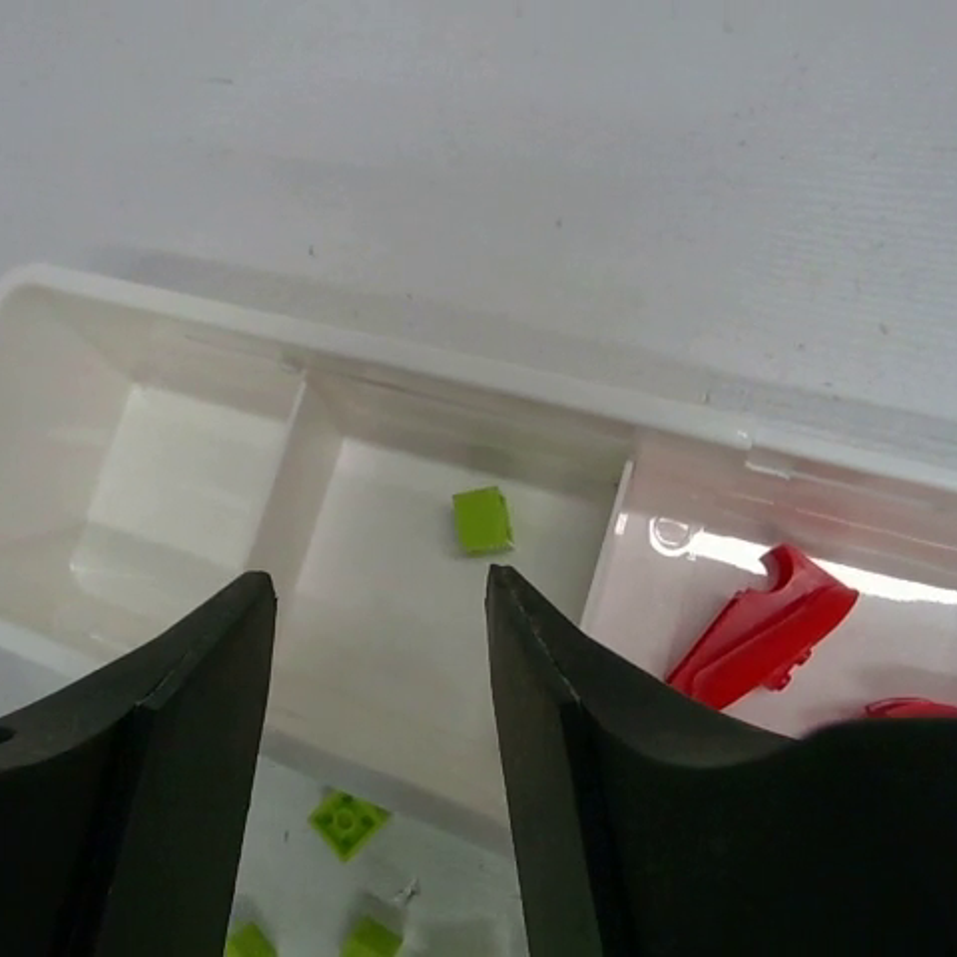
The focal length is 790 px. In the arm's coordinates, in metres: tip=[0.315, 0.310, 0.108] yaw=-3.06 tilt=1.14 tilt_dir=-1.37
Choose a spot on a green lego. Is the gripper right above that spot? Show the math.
Green lego: at (343, 818)
Going straight down, the gripper lands at: (462, 617)
Gap right in the picture ≈ -0.033 m
Gap up in the picture ≈ -0.053 m
Picture right, in the arm's axes = (cos(yaw), sin(yaw)) = (cos(-3.06), sin(-3.06)) = (-0.997, -0.082)
Picture up, in the arm's axes = (-sin(yaw), cos(yaw)) = (0.082, -0.997)
Move = gap right × picture right + gap up × picture up = -0.033 × (-0.997, -0.082) + (-0.053) × (0.082, -0.997) = (0.029, 0.056) m
New position = tip + move = (0.315, 0.310) + (0.029, 0.056) = (0.344, 0.366) m
Length of the move = √(0.029² + 0.056²) = 0.063 m
Lined up (within 0.02 m)? 0.063 ≥ 0.02, so no
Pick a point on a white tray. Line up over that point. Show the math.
White tray: at (144, 443)
Going straight down, the gripper lands at: (462, 617)
Gap right in the picture ≈ -0.104 m
Gap up in the picture ≈ 0.060 m
Picture right, in the arm's axes = (cos(yaw), sin(yaw)) = (cos(-3.06), sin(-3.06)) = (-0.997, -0.082)
Picture up, in the arm's axes = (-sin(yaw), cos(yaw)) = (0.082, -0.997)
Move = gap right × picture right + gap up × picture up = -0.104 × (-0.997, -0.082) + 0.060 × (0.082, -0.997) = (0.109, -0.051) m
New position = tip + move = (0.315, 0.310) + (0.109, -0.051) = (0.424, 0.259) m
Length of the move = √(0.109² + (-0.051)²) = 0.120 m
Lined up already (within 0.02 m)? 0.120 ≥ 0.02, so no
